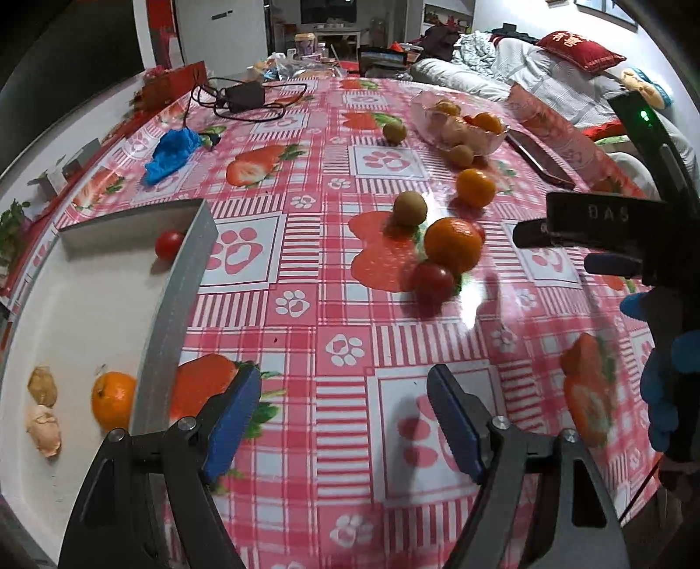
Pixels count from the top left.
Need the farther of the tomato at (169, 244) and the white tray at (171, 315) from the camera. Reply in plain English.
Comparing the white tray at (171, 315) and the tomato at (169, 244), the more distant object is the tomato.
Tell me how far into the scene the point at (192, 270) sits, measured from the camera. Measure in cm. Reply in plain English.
The z-distance from the camera to the point at (192, 270) is 14.7 cm.
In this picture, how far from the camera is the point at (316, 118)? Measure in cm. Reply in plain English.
The scene depth at the point at (316, 118) is 30.8 cm.
